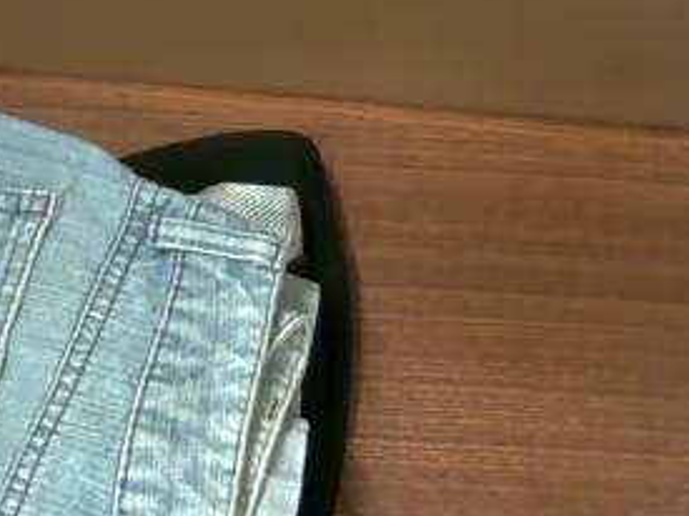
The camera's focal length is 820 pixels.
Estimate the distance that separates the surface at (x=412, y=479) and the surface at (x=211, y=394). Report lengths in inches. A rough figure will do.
4 in
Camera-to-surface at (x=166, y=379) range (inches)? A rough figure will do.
11 in
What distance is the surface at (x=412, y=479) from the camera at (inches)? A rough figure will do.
13 in
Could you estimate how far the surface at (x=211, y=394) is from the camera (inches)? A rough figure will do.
11 in
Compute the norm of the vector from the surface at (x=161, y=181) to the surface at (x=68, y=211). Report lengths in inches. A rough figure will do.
3 in
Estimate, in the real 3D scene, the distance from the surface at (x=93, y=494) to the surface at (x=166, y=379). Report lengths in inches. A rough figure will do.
2 in
